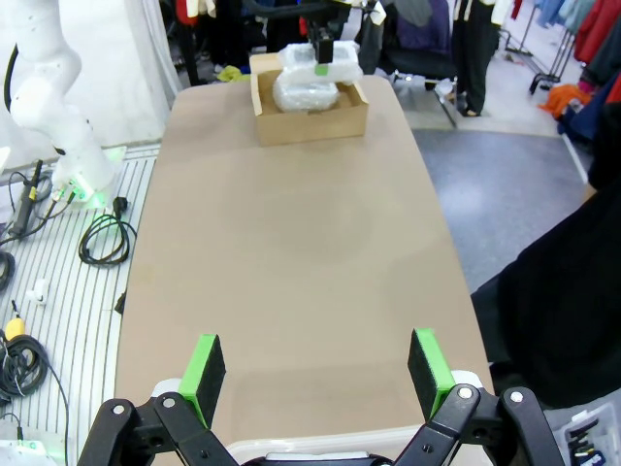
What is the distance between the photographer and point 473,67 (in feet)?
6.513

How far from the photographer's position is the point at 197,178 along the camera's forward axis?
0.713 m

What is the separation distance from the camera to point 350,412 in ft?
1.529

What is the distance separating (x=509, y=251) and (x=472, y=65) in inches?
49.08

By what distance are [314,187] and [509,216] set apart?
64.10 inches

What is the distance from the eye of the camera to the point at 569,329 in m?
0.478

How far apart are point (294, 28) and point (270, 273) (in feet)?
5.198

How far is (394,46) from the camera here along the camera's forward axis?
6.734 ft

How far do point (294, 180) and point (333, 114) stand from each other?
165 millimetres

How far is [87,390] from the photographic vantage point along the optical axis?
58.3 cm

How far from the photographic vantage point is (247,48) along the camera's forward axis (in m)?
2.616

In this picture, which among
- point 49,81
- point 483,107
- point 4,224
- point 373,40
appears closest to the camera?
point 49,81

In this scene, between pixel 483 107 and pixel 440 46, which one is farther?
pixel 483 107

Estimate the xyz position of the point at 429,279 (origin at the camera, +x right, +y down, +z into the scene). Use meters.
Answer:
(0.203, 0.066, 0.583)

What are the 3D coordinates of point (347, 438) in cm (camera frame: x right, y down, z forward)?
(4.3, 23.3, 37.2)

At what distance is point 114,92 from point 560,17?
363.6cm

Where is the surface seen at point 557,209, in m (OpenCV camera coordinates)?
(1.582, -0.201, 1.886)

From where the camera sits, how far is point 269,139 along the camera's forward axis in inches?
29.30

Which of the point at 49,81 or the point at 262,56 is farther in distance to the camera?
the point at 262,56

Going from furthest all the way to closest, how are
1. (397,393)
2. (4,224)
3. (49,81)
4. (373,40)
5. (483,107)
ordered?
(483,107) > (373,40) > (4,224) > (49,81) > (397,393)

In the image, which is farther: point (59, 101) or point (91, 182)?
point (91, 182)

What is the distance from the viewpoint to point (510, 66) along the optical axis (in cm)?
295.3

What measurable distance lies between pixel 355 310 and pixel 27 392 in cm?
73.5
